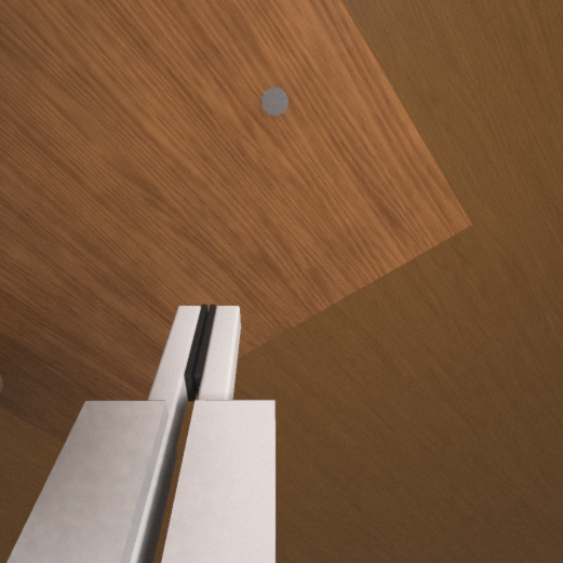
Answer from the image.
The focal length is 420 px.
1. what depth is the coin located at (x=275, y=102) at
Round it. Use a full sentence.
The estimated depth of the coin located at (x=275, y=102) from the camera is 32 cm.
2. What is the distance between the camera and point (x=397, y=429)? Round it. Use a full sentence.
The z-distance from the camera to point (x=397, y=429) is 170 cm.
3. Compare the depth of point (x=546, y=370) and point (x=510, y=126); which is closer to the camera? Use a full sentence.
Between point (x=546, y=370) and point (x=510, y=126), the one closer to the camera is point (x=510, y=126).
4. Distance of the coin located at (x=275, y=102) relative to point (x=510, y=126)? Round it. Use a full sentence.
Point (x=510, y=126) and the coin located at (x=275, y=102) sit about 92 cm from each other.
